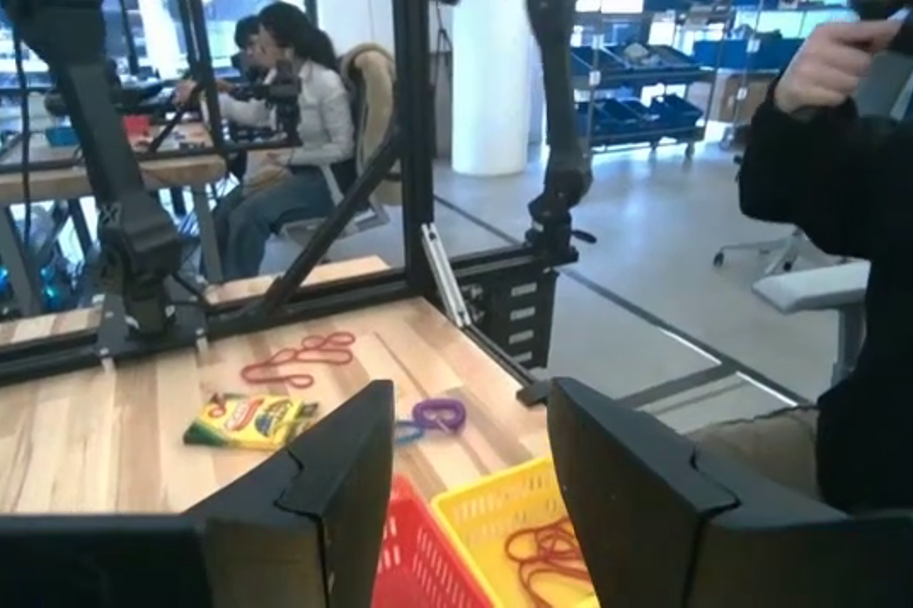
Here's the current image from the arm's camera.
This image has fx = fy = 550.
sideways and vertical correction to aim the gripper at the yellow tray @ (510, 503)?
A. left by 0.05 m / up by 0.22 m
B. left by 0.05 m / down by 0.22 m
C. right by 0.05 m / up by 0.22 m
D. right by 0.05 m / down by 0.22 m
=> D
How far is it, along the gripper's heading, from the fingertips to the yellow tray @ (510, 503)?
A. 0.44 m
B. 0.24 m
=> B
